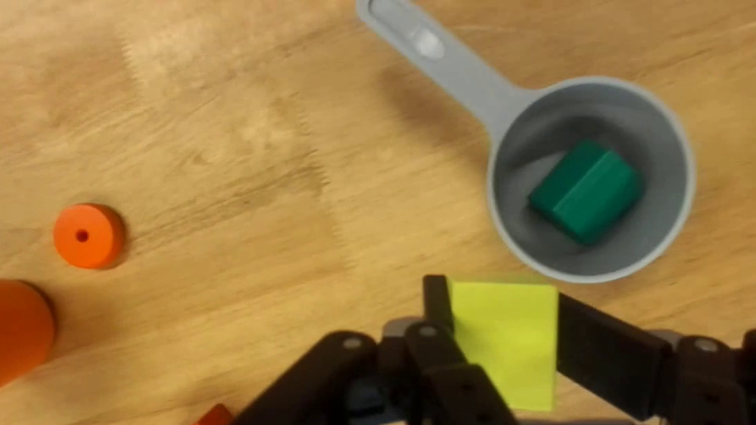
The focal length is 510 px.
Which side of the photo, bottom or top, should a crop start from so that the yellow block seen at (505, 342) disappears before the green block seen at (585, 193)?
Bottom
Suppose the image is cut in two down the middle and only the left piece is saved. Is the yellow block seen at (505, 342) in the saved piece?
No
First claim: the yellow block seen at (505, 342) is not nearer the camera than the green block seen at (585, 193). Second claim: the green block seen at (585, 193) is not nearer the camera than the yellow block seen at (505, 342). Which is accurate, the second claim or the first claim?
The second claim
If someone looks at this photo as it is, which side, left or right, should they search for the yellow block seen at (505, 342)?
Right
